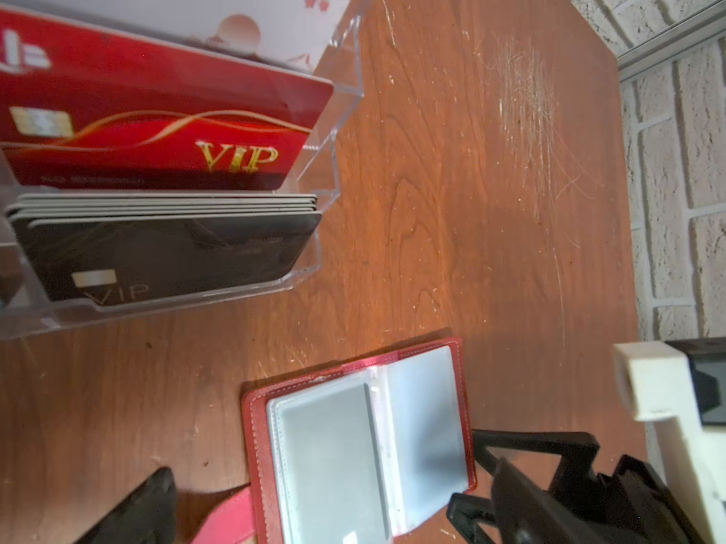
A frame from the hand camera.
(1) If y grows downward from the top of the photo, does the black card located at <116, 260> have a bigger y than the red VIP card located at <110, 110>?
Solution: yes
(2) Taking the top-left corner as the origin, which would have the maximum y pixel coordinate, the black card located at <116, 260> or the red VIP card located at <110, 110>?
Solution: the black card
